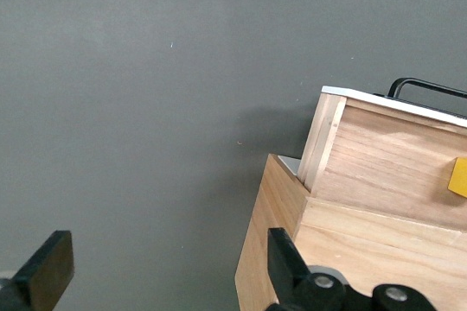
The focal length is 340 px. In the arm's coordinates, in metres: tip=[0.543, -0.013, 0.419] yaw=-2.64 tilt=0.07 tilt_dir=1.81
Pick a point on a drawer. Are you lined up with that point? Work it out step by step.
Drawer: at (385, 164)
Going straight down, the gripper lands at: (191, 122)
Error right in the picture ≈ 0.276 m
Error up in the picture ≈ -0.048 m
Picture right, in the arm's axes = (cos(yaw), sin(yaw)) = (cos(-2.64), sin(-2.64)) = (-0.877, -0.481)
Picture up, in the arm's axes = (-sin(yaw), cos(yaw)) = (0.481, -0.877)
Move = error right × picture right + error up × picture up = 0.276 × (-0.877, -0.481) + (-0.048) × (0.481, -0.877) = (-0.265, -0.091) m
New position = tip + move = (0.543, -0.013) + (-0.265, -0.091) = (0.278, -0.104) m
Distance to move = √((-0.265)² + (-0.091)²) = 0.280 m
Lined up (within 0.02 m)? 0.280 ≥ 0.02, so no
